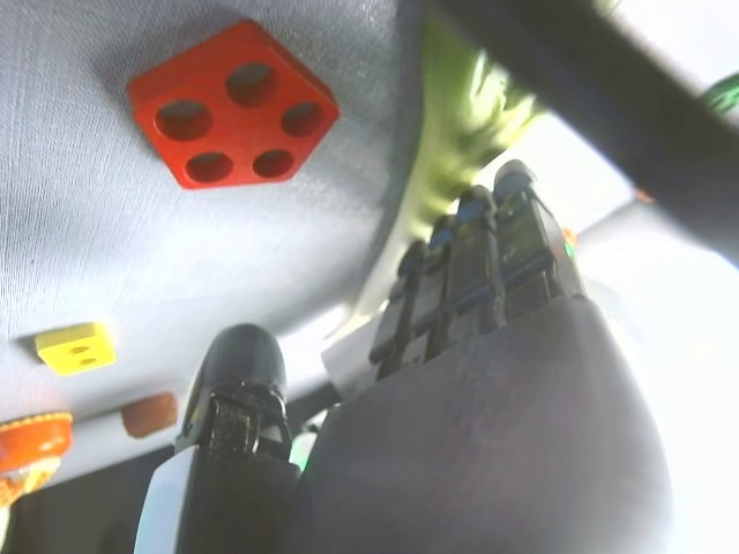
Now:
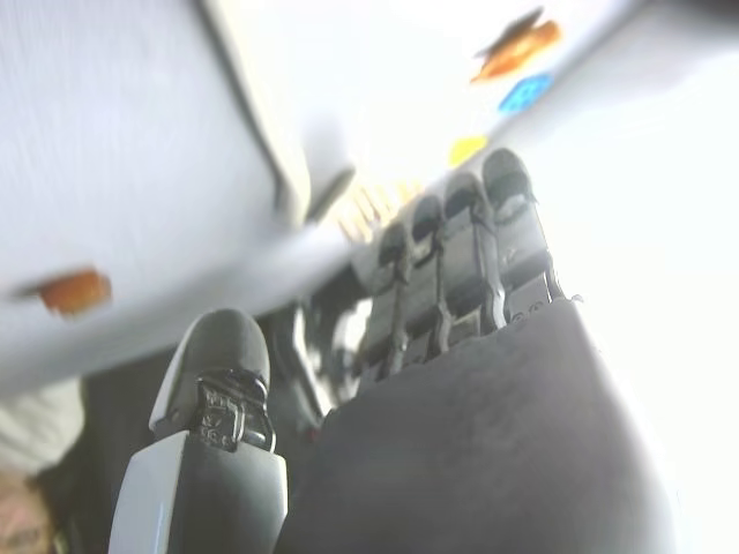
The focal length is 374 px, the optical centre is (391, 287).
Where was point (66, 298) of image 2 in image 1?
[144, 424]
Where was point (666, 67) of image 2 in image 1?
[641, 253]
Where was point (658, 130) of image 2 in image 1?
[635, 295]
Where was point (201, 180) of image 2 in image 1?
[293, 330]
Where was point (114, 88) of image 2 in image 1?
[286, 290]
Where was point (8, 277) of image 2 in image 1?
[105, 403]
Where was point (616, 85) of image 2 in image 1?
[601, 260]
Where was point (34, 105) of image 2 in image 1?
[231, 303]
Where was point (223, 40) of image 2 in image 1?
[367, 263]
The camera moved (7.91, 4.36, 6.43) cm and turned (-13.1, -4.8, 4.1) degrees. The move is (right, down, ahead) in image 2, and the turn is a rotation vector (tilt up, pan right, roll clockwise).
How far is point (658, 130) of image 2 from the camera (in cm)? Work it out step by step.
In image 1: (635, 295)
Lens distortion: small
Corrected for the turn = (635, 295) rotated by (13.1, 4.8, -4.1) degrees = (687, 186)
Parallax in y = 186 - 130 = 56 px
Pixels from centre = 186 - 287 = -101 px
Depth = (focal length × move down - pixels from centre × move ahead) / parallax = (374 × 4.36 - (-101) × 6.43) / 56 = (1630.64 - (-649.43)) / 56 = 2280.07 / 56 = 40.7 cm
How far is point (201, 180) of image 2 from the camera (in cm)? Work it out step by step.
In image 1: (293, 330)
Lens distortion: small
Corrected for the turn = (293, 330) rotated by (13.1, 4.8, -4.1) degrees = (326, 250)
Parallax in x = 326 - 201 = 125 px
Pixels from centre = 326 - 391 = -65 px
Depth = (focal length × move right - pixels from centre × move ahead) / parallax = (374 × 7.91 - (-65) × 6.43) / 125 = (2958.34 - (-417.95)) / 125 = 3376.29 / 125 = 27.0 cm
